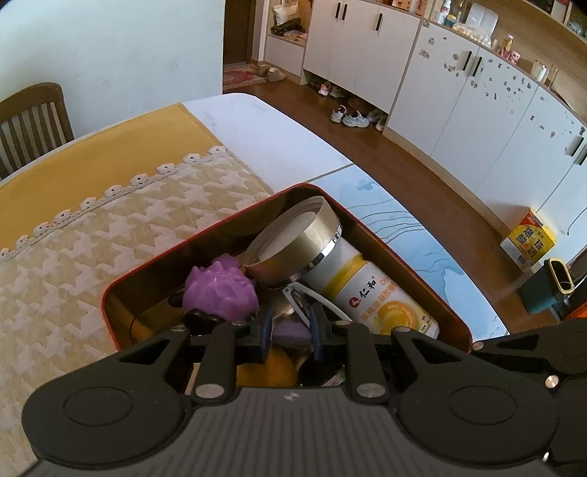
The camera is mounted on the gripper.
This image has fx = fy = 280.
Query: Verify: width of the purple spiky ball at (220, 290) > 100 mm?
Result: no
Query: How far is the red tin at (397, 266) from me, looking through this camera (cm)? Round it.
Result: The camera is 18 cm from the red tin at (397, 266).
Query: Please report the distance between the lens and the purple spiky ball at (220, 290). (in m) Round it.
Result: 0.16 m from the camera.
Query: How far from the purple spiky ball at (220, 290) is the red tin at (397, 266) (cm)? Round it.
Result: Just about 12 cm.
